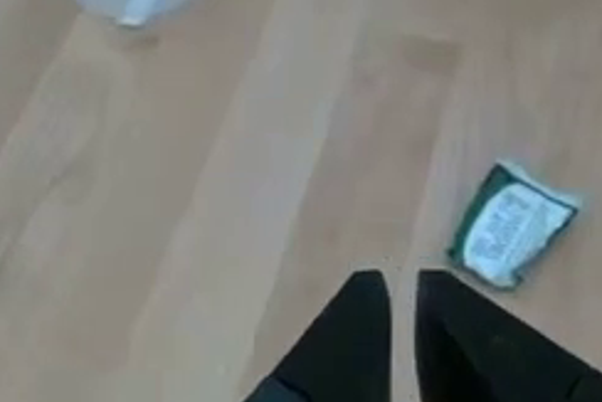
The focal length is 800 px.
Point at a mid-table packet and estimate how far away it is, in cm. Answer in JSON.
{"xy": [514, 228], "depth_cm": 31.8}
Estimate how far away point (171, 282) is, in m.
0.322
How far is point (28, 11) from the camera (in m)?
0.405
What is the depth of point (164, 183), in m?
0.347
